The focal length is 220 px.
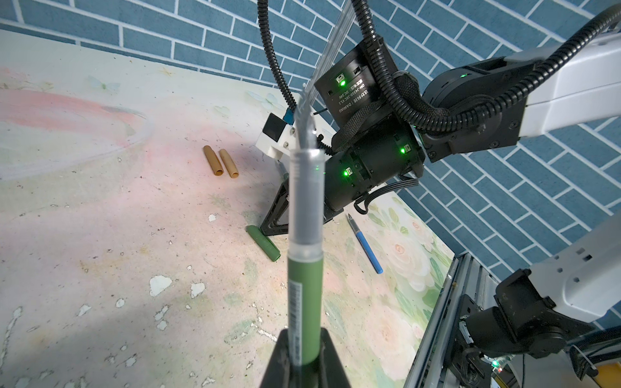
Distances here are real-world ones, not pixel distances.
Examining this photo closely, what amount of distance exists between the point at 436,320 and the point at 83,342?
476 mm

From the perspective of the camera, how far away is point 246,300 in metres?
0.251

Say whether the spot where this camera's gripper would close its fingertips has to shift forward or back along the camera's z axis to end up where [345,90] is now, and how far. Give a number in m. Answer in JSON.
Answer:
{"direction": "forward", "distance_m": 0.085}

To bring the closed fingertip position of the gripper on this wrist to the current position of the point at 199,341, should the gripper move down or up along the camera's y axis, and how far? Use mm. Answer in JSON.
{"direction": "down", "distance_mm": 64}

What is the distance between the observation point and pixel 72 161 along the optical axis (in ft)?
0.839

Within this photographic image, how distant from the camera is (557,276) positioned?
281 millimetres

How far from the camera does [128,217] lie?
24.7 cm

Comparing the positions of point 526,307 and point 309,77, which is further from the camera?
point 309,77

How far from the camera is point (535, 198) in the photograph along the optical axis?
518 mm

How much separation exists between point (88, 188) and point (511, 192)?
0.821 metres

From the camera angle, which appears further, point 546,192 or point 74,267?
point 546,192

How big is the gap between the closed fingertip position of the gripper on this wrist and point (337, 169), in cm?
16.0

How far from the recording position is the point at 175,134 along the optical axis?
1.193 ft

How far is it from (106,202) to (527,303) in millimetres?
551

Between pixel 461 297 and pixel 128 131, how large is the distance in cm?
67.6

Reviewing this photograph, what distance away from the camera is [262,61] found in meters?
0.636

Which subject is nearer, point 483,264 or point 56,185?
point 56,185

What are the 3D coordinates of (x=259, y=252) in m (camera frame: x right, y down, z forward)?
(-0.059, 0.052, 0.299)

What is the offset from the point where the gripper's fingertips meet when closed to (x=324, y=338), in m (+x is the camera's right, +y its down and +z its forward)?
(0.010, -0.005, -0.009)

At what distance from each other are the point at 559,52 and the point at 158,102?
1.655 feet

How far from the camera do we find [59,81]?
32.1cm

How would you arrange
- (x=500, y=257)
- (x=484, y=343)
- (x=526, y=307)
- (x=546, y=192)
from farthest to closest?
(x=500, y=257) → (x=546, y=192) → (x=484, y=343) → (x=526, y=307)

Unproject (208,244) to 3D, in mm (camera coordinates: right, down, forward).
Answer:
(-116, 38, 271)

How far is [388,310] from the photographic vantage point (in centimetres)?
34.7

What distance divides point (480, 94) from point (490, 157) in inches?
20.96

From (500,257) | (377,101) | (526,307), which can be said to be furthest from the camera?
(500,257)

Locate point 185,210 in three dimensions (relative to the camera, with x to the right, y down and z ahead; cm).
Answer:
(-15.3, -0.2, 28.5)
